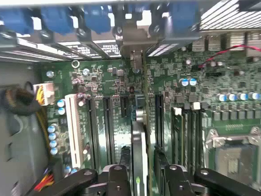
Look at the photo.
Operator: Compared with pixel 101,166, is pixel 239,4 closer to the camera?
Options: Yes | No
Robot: Yes
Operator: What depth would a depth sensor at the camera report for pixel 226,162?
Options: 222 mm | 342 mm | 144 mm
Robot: 222 mm
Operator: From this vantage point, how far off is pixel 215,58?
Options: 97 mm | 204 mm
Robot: 204 mm
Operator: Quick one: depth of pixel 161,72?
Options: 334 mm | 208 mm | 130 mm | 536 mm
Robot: 208 mm
